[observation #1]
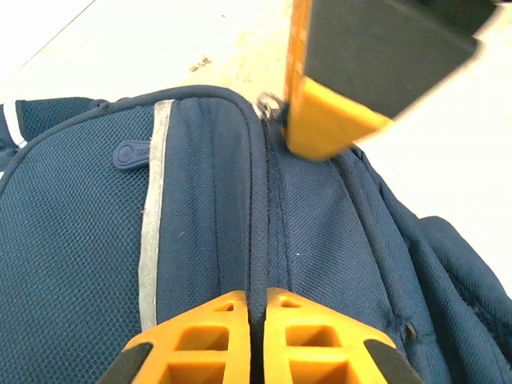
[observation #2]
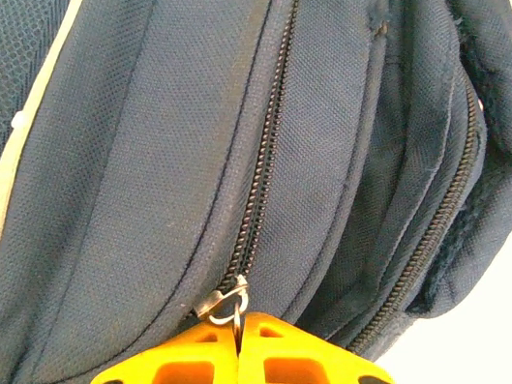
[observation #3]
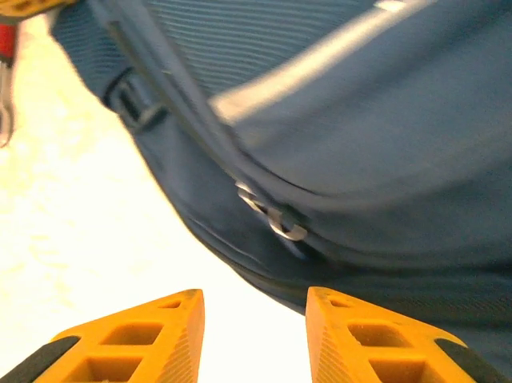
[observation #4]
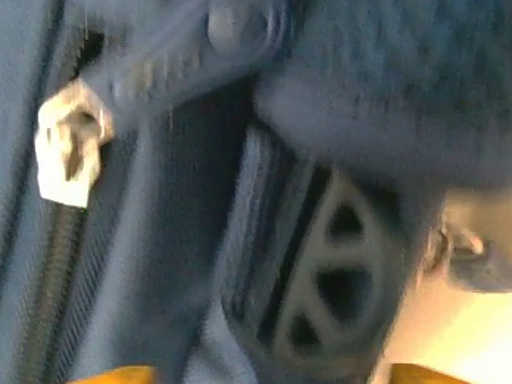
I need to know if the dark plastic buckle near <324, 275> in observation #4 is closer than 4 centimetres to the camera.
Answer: no
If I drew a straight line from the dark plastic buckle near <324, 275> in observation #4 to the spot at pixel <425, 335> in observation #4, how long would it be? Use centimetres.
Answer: Somewhere around 6.2 centimetres.
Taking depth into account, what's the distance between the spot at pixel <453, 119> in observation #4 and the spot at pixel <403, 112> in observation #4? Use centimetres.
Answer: Roughly 0.7 centimetres in a straight line.
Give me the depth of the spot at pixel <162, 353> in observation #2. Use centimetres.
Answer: 7.1 centimetres, roughly.
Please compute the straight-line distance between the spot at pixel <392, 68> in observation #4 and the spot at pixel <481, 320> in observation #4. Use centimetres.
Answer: Around 7.3 centimetres, point to point.
